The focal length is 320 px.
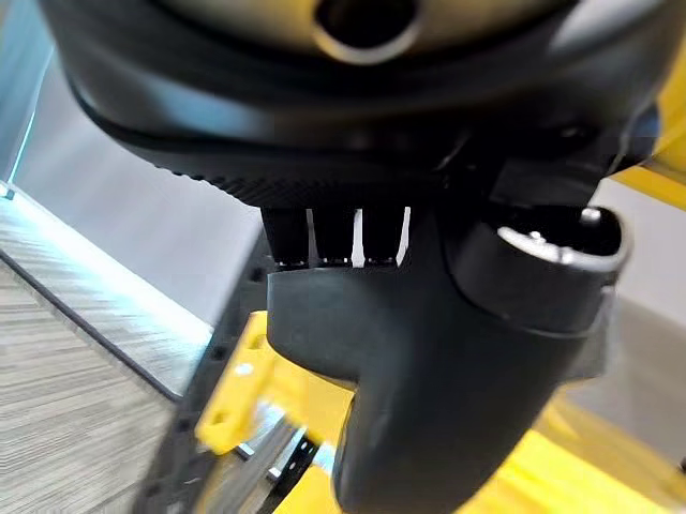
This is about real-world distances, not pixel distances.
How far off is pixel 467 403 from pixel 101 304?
4.488 ft

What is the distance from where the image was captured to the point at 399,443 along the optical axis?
2.88 inches

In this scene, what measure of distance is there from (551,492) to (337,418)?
0.378 ft

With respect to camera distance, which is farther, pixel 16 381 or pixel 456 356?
pixel 16 381

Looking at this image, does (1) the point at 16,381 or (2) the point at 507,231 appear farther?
(1) the point at 16,381

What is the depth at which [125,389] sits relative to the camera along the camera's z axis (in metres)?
0.85

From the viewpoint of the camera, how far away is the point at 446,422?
67mm

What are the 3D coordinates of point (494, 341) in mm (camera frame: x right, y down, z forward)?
(25, 12, 60)

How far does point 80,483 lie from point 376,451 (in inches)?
31.96

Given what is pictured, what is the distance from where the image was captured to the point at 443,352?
0.06 metres

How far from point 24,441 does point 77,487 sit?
14.8cm

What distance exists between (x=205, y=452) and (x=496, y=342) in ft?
0.78

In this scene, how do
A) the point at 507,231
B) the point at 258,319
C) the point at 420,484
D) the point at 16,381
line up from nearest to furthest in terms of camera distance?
the point at 507,231 < the point at 420,484 < the point at 258,319 < the point at 16,381

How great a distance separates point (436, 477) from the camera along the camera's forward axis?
7.3 cm

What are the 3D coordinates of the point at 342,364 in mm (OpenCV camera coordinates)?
(-4, 24, 85)

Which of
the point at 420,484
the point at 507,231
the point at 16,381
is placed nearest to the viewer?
the point at 507,231

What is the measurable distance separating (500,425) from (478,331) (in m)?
0.02

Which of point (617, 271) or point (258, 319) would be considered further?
point (258, 319)

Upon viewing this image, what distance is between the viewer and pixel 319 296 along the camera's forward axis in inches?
3.44

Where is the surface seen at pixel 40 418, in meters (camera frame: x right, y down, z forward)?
(-0.664, 0.299, 0.669)

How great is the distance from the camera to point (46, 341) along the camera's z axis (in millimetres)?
863

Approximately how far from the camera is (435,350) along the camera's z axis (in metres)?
0.06

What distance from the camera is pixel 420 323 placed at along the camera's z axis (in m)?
0.07
